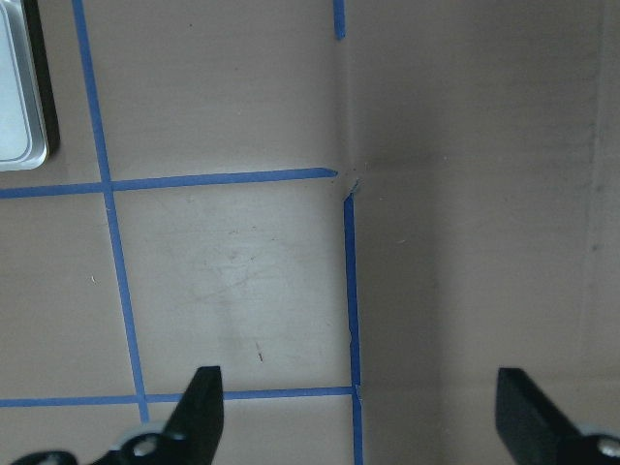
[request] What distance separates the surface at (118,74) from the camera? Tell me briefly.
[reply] About 42.3cm from the camera.
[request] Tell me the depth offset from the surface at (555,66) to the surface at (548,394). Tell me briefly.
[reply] Looks like 7.0cm.
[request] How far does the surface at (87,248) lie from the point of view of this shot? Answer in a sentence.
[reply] The depth is 46.0cm.
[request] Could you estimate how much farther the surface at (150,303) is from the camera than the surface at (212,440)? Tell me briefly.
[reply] Looks like 33.7cm.
